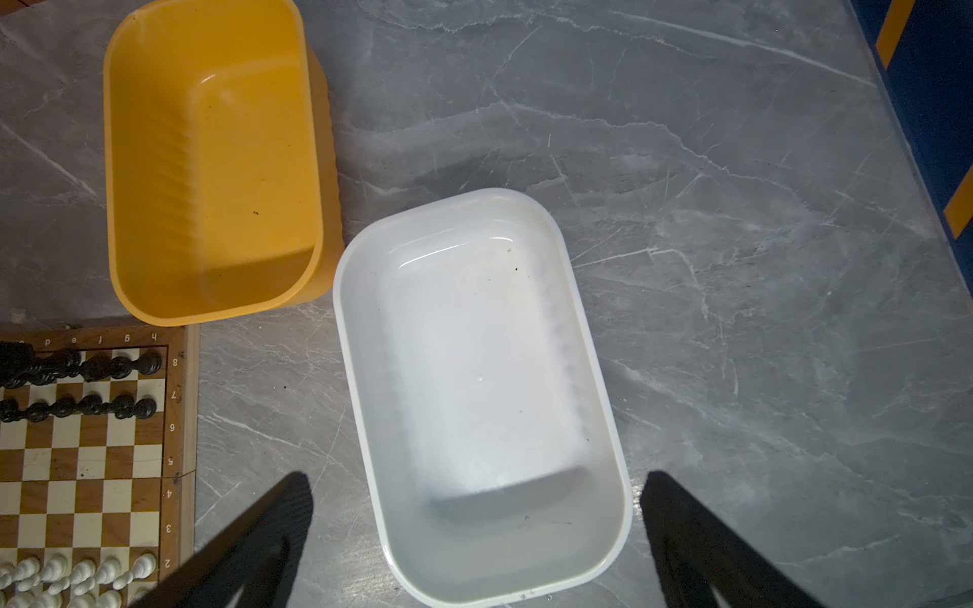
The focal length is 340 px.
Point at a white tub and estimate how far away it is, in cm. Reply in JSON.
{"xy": [474, 342], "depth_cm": 29.0}
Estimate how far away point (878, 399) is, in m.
0.267
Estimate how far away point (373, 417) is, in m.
0.242
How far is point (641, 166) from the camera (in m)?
0.298
